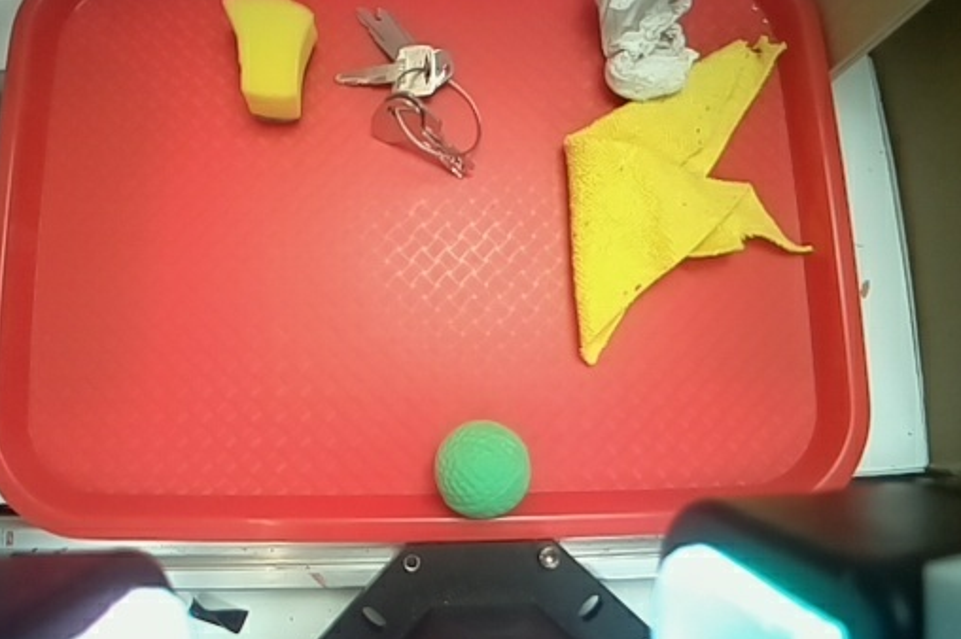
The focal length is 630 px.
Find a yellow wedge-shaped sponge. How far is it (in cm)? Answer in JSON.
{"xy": [273, 53], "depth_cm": 28.7}
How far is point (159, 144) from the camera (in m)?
0.303
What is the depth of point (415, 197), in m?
0.304
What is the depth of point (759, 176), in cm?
31.2
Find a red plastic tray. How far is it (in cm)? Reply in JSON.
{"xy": [63, 218], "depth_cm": 29.7}
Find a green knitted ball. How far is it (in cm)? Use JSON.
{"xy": [483, 466], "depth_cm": 25.4}
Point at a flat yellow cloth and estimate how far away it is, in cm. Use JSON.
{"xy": [661, 207], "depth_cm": 28.6}
